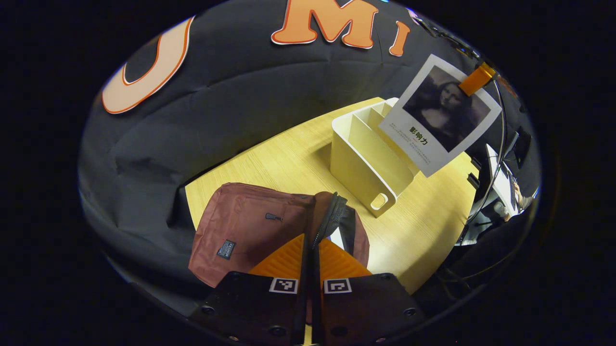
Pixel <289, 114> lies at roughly 50.3 cm from the camera.
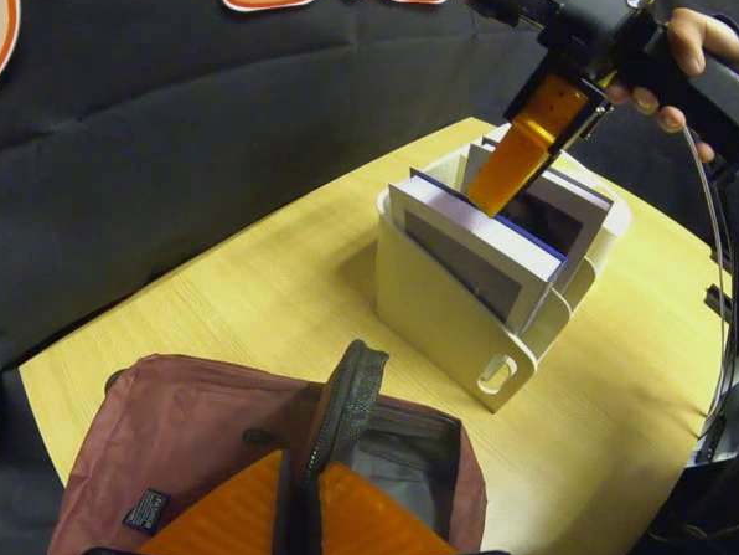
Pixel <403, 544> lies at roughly 8.0 cm from the camera.
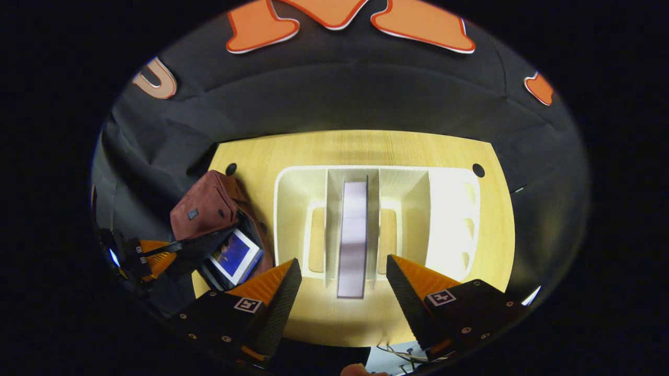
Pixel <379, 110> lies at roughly 34.1 cm from the camera.
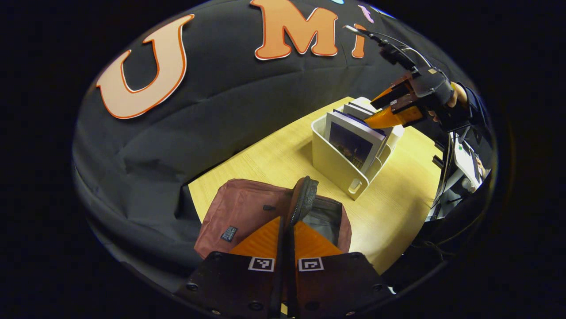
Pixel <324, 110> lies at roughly 74.7 cm from the camera.
